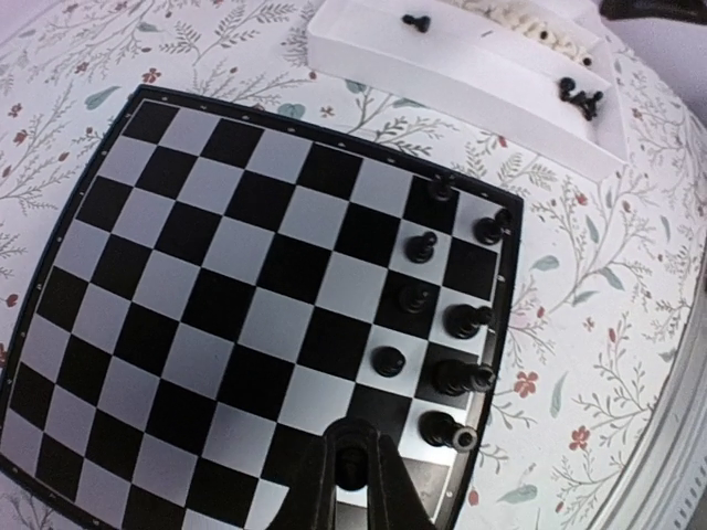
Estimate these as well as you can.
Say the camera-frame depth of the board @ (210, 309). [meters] 0.186 m.
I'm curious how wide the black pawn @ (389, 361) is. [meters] 0.016 m.
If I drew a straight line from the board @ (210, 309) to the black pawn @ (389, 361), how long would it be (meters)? 0.096 m.
